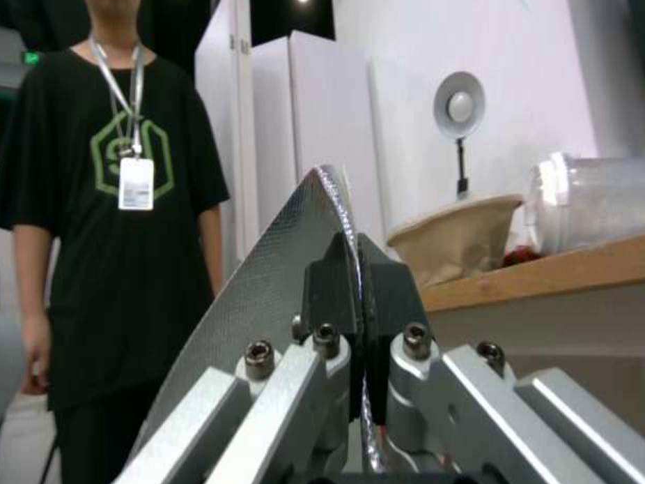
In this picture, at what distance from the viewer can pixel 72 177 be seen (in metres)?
0.84

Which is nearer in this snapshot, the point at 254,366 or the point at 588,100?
the point at 254,366

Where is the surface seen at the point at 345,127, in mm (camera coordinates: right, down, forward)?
(107, -396, 1569)

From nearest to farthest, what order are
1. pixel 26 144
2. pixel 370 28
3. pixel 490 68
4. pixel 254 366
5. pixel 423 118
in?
pixel 254 366 < pixel 26 144 < pixel 490 68 < pixel 423 118 < pixel 370 28

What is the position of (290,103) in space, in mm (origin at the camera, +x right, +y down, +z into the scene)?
(-137, -454, 1481)

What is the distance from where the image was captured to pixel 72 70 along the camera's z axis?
2.876ft

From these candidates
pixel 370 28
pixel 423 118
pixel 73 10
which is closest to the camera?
pixel 423 118

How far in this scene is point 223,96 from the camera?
1298 millimetres

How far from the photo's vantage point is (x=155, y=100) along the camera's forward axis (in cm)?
93.0

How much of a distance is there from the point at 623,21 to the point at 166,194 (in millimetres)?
1306

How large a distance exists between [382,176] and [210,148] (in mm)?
859

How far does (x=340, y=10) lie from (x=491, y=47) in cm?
112.2

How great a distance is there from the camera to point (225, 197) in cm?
104.9

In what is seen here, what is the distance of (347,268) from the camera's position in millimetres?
119

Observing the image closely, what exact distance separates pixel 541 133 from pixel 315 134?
0.86m

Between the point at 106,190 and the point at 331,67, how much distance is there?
1.08 meters

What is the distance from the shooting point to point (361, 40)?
1749mm

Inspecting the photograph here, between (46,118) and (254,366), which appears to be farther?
(46,118)

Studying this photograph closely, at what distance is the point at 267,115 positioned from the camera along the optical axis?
1.49 metres

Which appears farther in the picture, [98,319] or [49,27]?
[49,27]

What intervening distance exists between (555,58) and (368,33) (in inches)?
38.87

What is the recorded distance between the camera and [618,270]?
21.3 centimetres

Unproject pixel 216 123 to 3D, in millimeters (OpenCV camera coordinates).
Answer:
(-422, -355, 1347)
